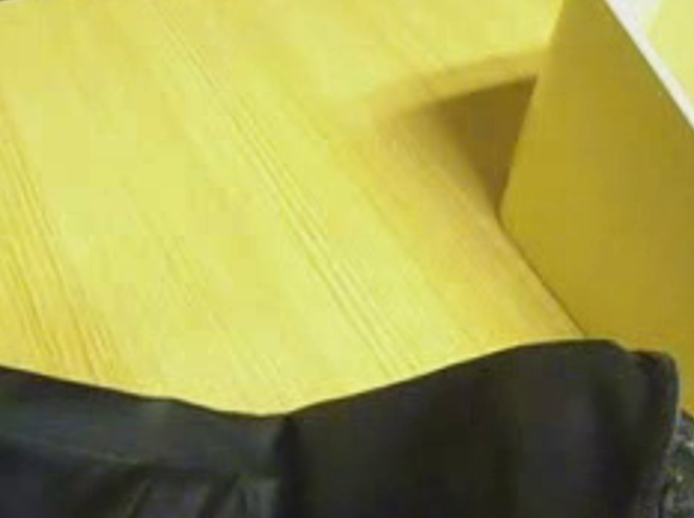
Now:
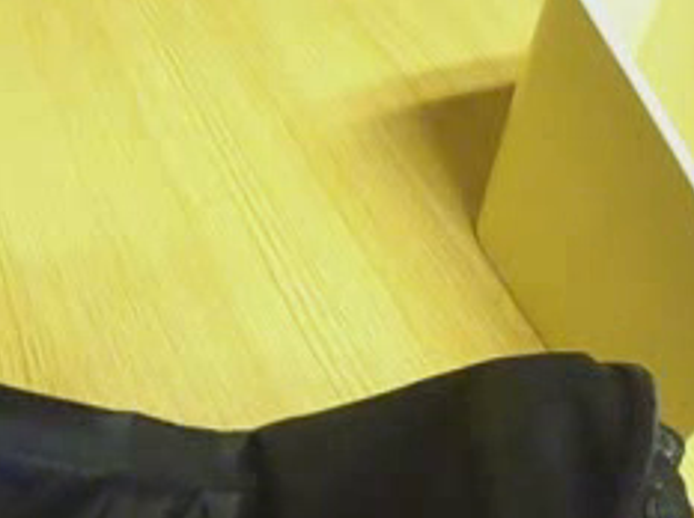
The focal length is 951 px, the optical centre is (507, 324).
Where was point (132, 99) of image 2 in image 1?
[165, 103]
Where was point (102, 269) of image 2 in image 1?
[152, 262]
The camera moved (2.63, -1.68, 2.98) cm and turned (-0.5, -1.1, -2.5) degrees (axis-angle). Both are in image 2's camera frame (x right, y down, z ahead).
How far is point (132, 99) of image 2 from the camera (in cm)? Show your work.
Match in image 1: (165, 103)
Lens distortion: too large to triangulate
Depth by eye ≈ 48.6 cm
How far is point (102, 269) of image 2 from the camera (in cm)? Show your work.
Match in image 1: (152, 262)
Lens distortion: too large to triangulate
Depth by eye ≈ 42.6 cm
